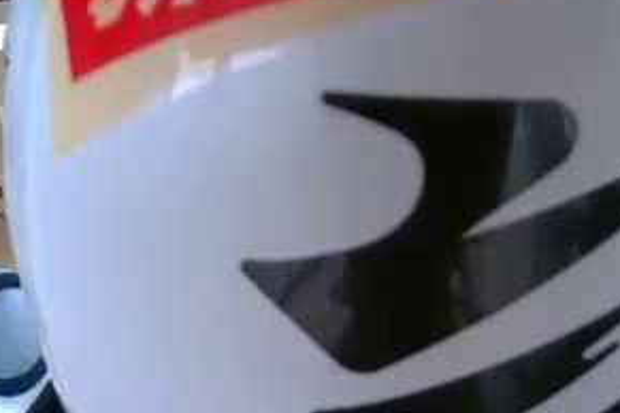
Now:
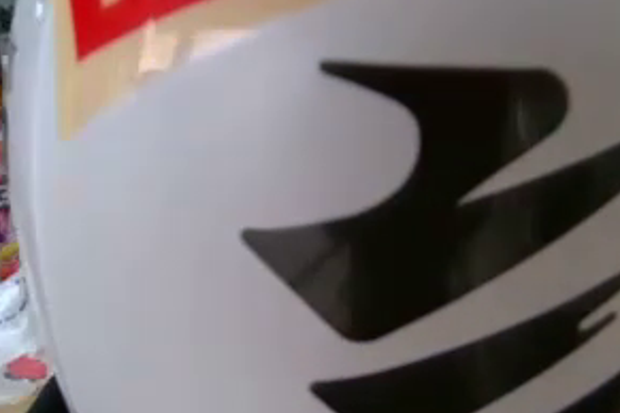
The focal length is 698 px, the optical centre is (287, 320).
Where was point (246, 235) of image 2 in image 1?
moved
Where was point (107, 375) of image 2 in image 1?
moved
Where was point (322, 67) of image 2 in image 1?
moved
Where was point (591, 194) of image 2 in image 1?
on the gripper
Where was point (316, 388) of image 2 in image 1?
moved
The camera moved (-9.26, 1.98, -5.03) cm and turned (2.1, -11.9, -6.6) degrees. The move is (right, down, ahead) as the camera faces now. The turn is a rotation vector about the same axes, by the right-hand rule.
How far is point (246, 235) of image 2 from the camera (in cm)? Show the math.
In image 1: it moved, so can't triangulate
Depth ≈ 5.3 cm
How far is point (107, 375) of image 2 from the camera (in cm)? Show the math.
In image 1: it moved, so can't triangulate
Depth ≈ 6.5 cm
